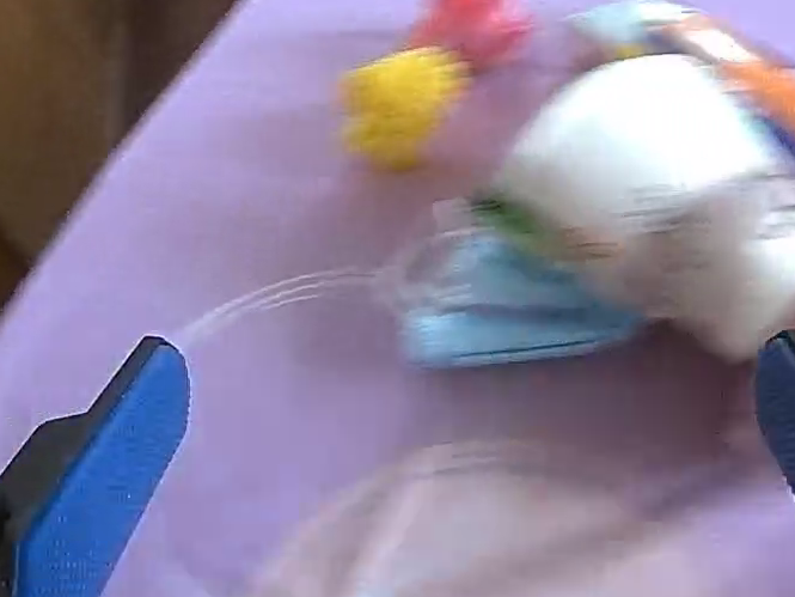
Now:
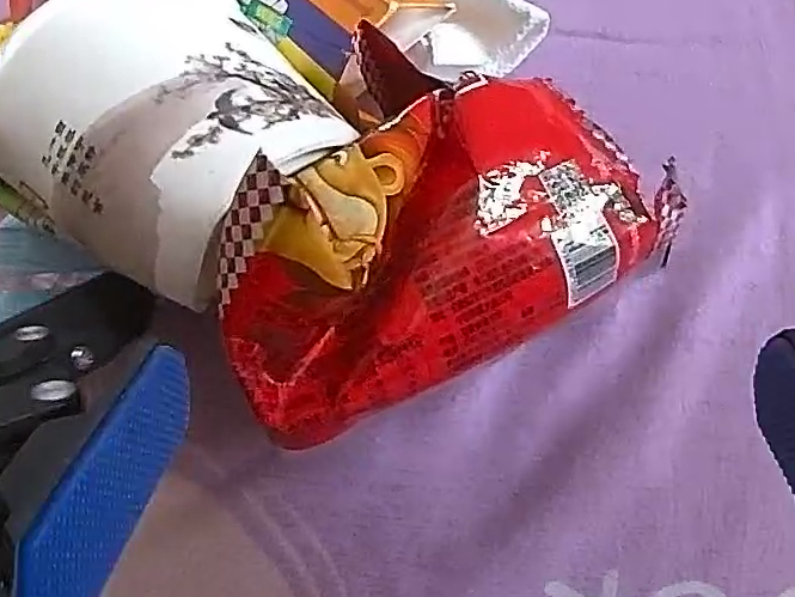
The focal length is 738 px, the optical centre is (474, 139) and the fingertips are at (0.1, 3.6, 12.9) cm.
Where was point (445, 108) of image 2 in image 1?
out of view
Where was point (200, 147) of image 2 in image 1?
[776, 234]
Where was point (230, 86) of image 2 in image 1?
[776, 186]
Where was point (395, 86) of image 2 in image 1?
out of view
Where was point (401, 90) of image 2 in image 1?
out of view
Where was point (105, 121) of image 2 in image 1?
[692, 197]
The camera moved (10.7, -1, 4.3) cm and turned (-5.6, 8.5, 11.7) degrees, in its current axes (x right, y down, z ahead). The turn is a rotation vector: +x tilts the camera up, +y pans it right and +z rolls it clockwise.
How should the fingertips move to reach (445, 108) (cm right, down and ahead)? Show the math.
Match in image 1: out of view, so can't triangulate
Depth ≈ 16.1 cm
Right of the camera = (x − centre x) × depth ÷ focal length = (445 − 474) × 16.1 ÷ 738 = -0.6 cm
Down from the camera = (y − centre y) × depth ÷ focal length = (108 − 139) × 16.1 ÷ 738 = -0.7 cm
From the fingertips = (right, down, depth) − fingertips = (-0.6, -0.7, 16.1) − (0.1, 3.6, 12.9) = (-0.7, -4.3, 3.2) cm
Would closing now pinch that exact spot? no
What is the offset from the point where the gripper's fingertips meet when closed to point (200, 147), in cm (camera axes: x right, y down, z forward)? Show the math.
Match in image 1: (776, 234)
Lens distortion: too large to triangulate
Depth ≈ 14.0 cm
Right of the camera ≈ -5.5 cm
Down from the camera ≈ 0.2 cm
From the fingertips = (right, down, depth) − fingertips = (-5.5, 0.2, 14.0) − (0.1, 3.6, 12.9) = (-5.6, -3.4, 1.1) cm
Would closing now pinch that exact spot? no
